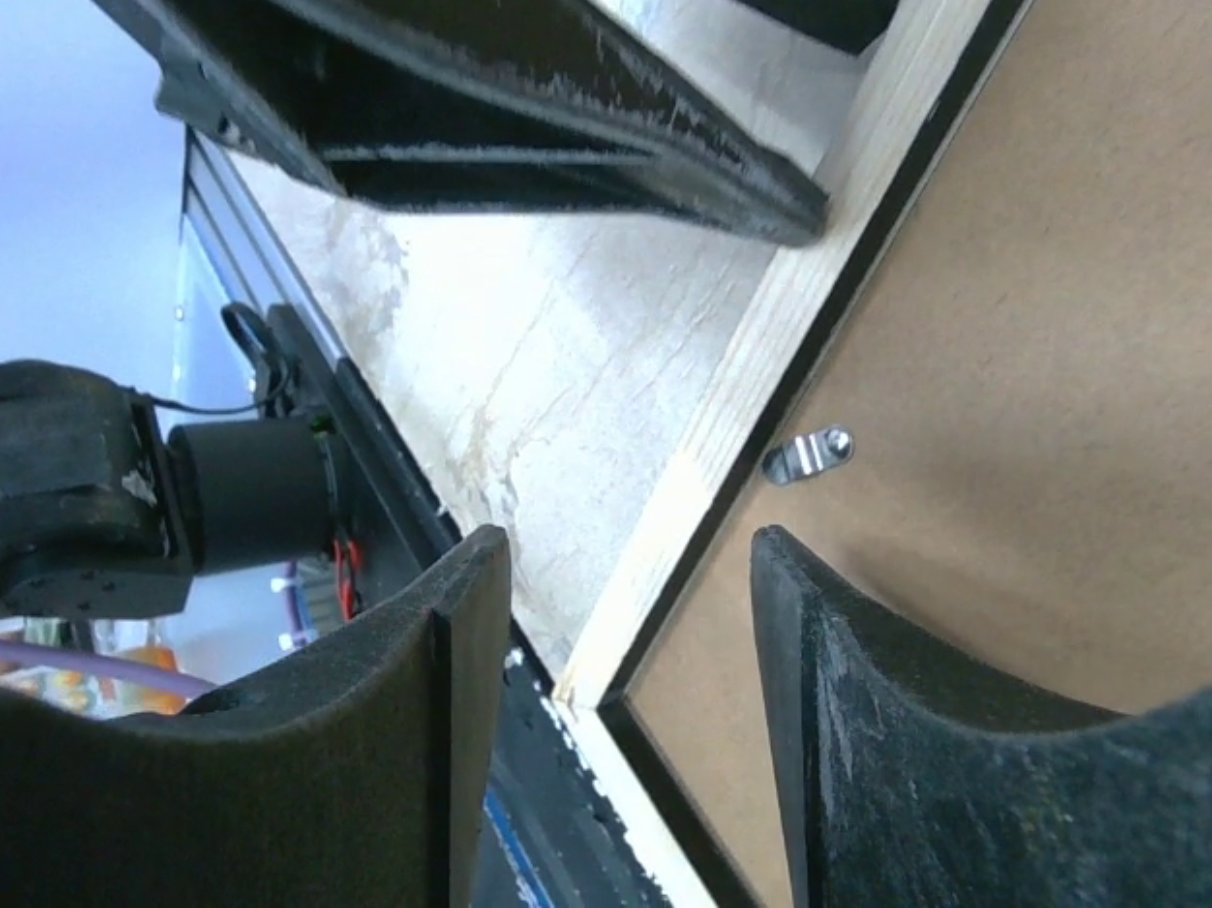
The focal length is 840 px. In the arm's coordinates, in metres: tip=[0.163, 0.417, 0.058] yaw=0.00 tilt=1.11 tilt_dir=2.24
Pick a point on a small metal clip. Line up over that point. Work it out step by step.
Small metal clip: pixel (808, 454)
Spot straight below the gripper: (777, 518)
Gap right in the picture ~ 0.009 m
Gap up in the picture ~ 0.014 m
Picture right, in the arm's axes = (cos(yaw), sin(yaw)) = (cos(0.00), sin(0.00)) = (1.000, 0.000)
Picture up, in the arm's axes = (-sin(yaw), cos(yaw)) = (0.000, 1.000)
Move = gap right * picture right + gap up * picture up = 0.009 * (1.000, 0.000) + 0.014 * (0.000, 1.000) = (0.009, 0.014) m
New position = tip + move = (0.163, 0.417) + (0.009, 0.014) = (0.172, 0.431) m
Distance to move = sqrt(0.009**2 + 0.014**2) = 0.017 m
Lined up already (within 0.02 m)? 0.017 < 0.02, so yes
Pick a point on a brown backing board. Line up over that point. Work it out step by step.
Brown backing board: pixel (1127, 380)
Spot straight below the gripper: (777, 518)
Gap right in the picture ~ 0.066 m
Gap up in the picture ~ 0.029 m
Picture right, in the arm's axes = (cos(yaw), sin(yaw)) = (cos(0.00), sin(0.00)) = (1.000, 0.000)
Picture up, in the arm's axes = (-sin(yaw), cos(yaw)) = (0.000, 1.000)
Move = gap right * picture right + gap up * picture up = 0.066 * (1.000, 0.000) + 0.029 * (0.000, 1.000) = (0.066, 0.029) m
New position = tip + move = (0.163, 0.417) + (0.066, 0.029) = (0.229, 0.446) m
Distance to move = sqrt(0.066**2 + 0.029**2) = 0.072 m
Lined up already (within 0.02 m)? 0.072 >= 0.02, so no
